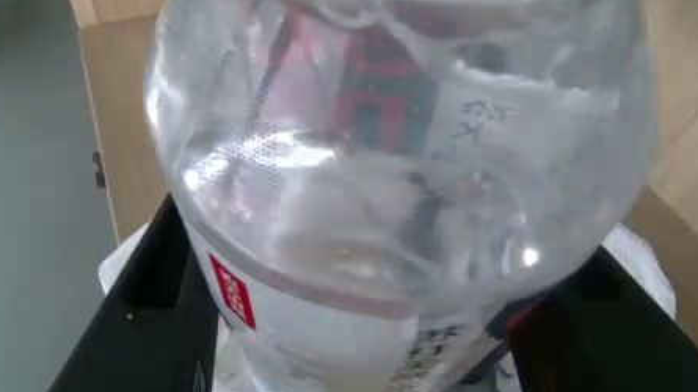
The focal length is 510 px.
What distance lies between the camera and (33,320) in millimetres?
1063

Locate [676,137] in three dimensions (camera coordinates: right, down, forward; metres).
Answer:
(0.276, -0.050, 0.457)

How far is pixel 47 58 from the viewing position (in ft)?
5.128

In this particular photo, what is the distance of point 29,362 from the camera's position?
1011 mm

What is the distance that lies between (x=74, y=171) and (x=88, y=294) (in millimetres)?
378

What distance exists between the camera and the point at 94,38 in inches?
22.11

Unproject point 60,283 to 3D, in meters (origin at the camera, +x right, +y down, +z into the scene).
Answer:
(-0.654, 0.198, 1.118)

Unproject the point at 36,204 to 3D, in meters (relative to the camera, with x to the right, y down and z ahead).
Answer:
(-0.790, 0.023, 1.237)

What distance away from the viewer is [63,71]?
1535mm

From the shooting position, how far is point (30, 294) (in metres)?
1.098

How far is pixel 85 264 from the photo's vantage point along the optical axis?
1.152 metres

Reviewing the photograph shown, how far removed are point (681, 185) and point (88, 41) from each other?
0.613 meters

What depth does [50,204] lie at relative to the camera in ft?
4.071

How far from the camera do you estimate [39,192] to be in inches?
49.62
